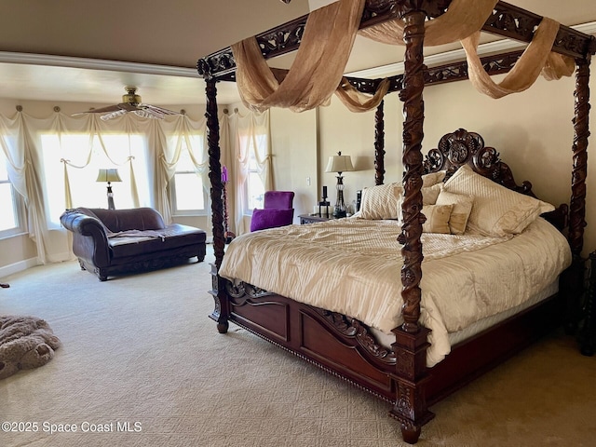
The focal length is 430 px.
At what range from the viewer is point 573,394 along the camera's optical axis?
8.93ft

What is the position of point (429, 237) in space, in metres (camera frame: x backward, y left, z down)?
(-3.48, -1.07, 0.12)

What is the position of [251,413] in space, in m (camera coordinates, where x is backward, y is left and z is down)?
(-2.60, 0.28, 1.16)

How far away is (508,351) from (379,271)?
1.31 meters

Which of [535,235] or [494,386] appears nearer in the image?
[494,386]

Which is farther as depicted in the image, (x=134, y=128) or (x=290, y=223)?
(x=134, y=128)

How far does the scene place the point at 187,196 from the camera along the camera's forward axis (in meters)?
7.91

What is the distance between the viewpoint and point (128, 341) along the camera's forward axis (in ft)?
12.2

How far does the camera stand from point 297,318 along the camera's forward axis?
3080 millimetres

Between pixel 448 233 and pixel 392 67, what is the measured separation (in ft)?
7.53

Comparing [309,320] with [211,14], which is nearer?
[309,320]

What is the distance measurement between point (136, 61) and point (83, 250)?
108 inches

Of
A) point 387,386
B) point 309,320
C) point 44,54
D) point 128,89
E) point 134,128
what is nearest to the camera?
point 387,386

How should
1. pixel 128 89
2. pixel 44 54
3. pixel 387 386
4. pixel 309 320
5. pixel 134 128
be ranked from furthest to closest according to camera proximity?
pixel 134 128 > pixel 128 89 > pixel 44 54 > pixel 309 320 > pixel 387 386

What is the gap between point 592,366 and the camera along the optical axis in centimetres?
307

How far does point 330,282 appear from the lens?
107 inches

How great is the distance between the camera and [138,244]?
5824 millimetres

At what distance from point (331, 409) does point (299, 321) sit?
0.65 metres

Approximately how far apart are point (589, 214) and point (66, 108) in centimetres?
708

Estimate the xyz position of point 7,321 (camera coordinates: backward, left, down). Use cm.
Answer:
(-375, 254, 86)

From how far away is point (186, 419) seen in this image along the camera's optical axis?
2.56m

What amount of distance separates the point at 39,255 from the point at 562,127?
23.1 feet

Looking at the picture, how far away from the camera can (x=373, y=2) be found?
7.35 feet
